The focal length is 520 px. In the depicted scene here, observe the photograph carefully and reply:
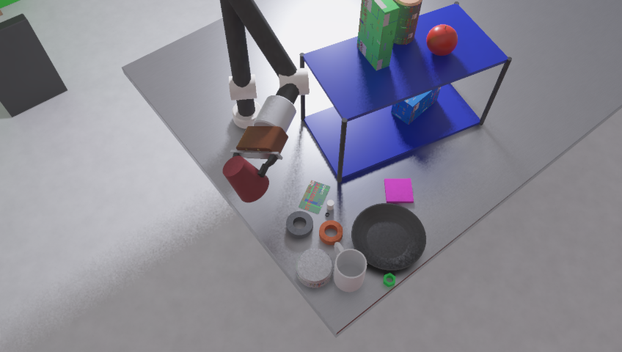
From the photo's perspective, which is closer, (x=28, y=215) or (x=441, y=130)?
(x=441, y=130)

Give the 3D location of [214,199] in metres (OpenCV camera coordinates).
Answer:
(-0.413, 0.099, 2.224)

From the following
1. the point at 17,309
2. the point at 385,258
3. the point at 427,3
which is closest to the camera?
the point at 385,258

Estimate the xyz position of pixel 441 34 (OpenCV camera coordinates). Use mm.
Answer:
(296, -323, 1181)

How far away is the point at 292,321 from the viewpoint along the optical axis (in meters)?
1.937

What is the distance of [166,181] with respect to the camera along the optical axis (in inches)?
89.44

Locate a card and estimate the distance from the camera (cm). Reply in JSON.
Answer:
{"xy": [314, 196], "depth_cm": 130.3}

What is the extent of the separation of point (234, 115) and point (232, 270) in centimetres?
84.4

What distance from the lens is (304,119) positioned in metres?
1.425

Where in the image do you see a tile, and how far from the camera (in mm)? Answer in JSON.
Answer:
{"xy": [398, 191], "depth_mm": 1303}

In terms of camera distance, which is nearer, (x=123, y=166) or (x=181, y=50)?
(x=181, y=50)

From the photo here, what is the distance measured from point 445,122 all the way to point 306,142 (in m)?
0.384

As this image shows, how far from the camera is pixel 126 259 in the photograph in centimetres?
207.2

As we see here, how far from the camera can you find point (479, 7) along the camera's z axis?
1695 mm

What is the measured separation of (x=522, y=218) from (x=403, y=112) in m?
1.064

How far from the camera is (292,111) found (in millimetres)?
1150

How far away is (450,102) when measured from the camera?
57.51 inches

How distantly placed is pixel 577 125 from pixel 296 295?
113.8 centimetres

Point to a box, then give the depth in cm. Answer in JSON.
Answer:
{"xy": [377, 31], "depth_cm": 112.4}

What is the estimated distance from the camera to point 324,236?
122.3cm
